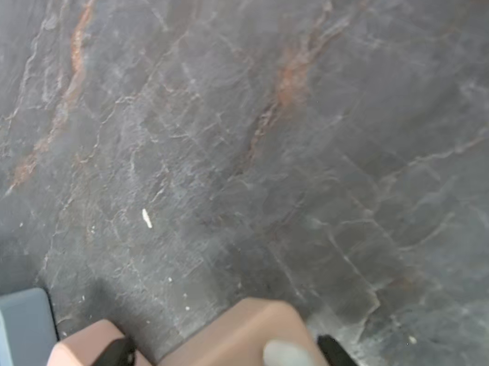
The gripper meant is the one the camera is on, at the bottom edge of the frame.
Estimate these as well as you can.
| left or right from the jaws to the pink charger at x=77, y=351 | Left. |
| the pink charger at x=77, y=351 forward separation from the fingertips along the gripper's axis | 2.5 cm. |
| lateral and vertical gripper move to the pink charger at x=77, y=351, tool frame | 6.4 cm to the left and 3.6 cm down. |
